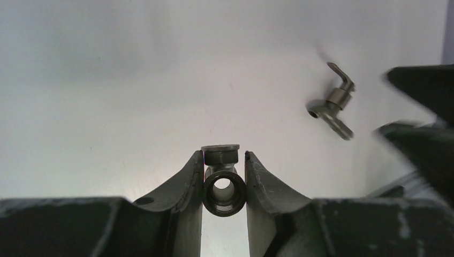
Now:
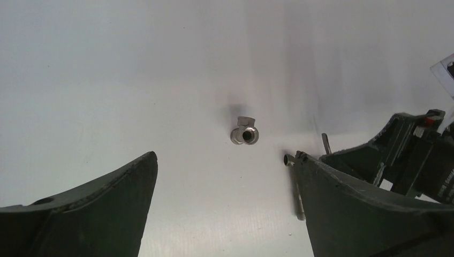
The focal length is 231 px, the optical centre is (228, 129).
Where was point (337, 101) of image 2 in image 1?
[327, 57]
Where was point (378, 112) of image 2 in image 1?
[362, 69]
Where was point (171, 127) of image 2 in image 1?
[130, 93]
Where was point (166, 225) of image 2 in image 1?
hidden
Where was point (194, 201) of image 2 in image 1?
hidden
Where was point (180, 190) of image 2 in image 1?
[151, 177]
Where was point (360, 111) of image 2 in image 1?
[347, 68]
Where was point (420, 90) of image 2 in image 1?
[398, 46]
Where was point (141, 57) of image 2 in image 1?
out of view
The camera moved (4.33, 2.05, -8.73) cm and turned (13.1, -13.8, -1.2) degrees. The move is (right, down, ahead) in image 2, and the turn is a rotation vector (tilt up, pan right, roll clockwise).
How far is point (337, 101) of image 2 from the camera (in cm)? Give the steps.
Same point in image 1: (327, 57)
Lens distortion: small
Without the rotation = (327, 57) rotated by (-13.1, 13.8, 1.2) degrees = (396, 109)
Parallax in x = 396 - 337 = 59 px
Pixels from centre = 396 - 228 = 168 px
Depth = (focal length × move right - pixels from centre × move ahead) / parallax = (231 × 4.33 - 168 × (-8.73)) / 59 = (1000.23 - (-1466.64)) / 59 = 2466.87 / 59 = 41.8 cm
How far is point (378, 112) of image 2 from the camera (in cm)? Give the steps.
Same point in image 1: (362, 69)
Lens distortion: small
Without the rotation = (362, 69) rotated by (-13.1, 13.8, 1.2) degrees = (444, 121)
Parallax in x = 444 - 378 = 66 px
Pixels from centre = 444 - 228 = 216 px
Depth = (focal length × move right - pixels from centre × move ahead) / parallax = (231 × 4.33 - 216 × (-8.73)) / 66 = (1000.23 - (-1885.68)) / 66 = 2885.91 / 66 = 43.7 cm
